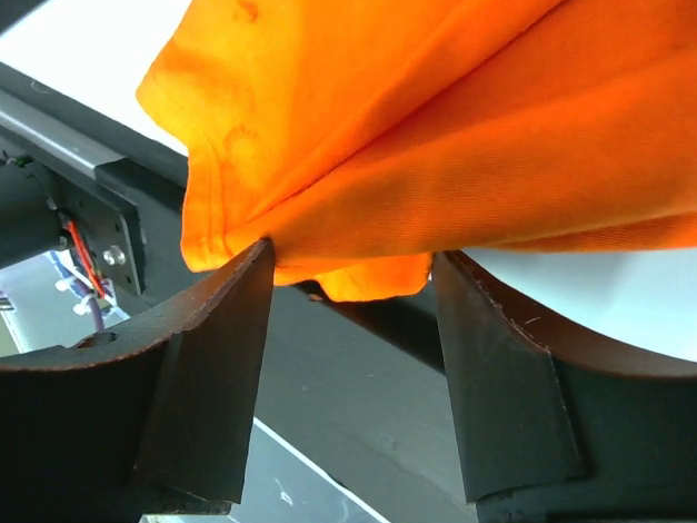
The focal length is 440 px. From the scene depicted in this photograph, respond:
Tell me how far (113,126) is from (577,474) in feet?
0.929

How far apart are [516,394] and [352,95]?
0.104 metres

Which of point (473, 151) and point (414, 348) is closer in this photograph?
point (473, 151)

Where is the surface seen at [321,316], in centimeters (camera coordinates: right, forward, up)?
(-1.3, 20.0, -2.5)

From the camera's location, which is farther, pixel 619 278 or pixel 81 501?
pixel 619 278

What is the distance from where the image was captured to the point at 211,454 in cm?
10.1

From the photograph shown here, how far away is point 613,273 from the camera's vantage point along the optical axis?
0.130 m

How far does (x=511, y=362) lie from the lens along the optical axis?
0.084 meters

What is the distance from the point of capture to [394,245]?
13.4cm

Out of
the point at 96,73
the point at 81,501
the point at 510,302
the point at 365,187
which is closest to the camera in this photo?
the point at 81,501

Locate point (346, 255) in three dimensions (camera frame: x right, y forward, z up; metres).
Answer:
(-0.001, 0.143, 0.003)

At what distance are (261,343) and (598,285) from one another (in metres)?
0.111

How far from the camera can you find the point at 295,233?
146mm

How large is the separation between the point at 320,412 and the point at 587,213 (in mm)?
172

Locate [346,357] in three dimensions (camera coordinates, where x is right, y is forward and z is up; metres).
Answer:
(-0.001, 0.203, -0.045)

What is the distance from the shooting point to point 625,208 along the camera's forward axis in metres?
0.104

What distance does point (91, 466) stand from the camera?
0.201 ft

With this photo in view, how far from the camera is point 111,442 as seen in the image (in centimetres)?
6.5

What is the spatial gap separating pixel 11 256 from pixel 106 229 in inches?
2.82

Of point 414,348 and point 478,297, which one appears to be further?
point 414,348

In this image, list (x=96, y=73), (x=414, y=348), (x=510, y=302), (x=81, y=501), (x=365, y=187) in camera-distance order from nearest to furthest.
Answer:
1. (x=81, y=501)
2. (x=510, y=302)
3. (x=365, y=187)
4. (x=414, y=348)
5. (x=96, y=73)

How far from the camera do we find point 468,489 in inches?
4.38

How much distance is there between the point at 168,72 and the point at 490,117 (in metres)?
0.137
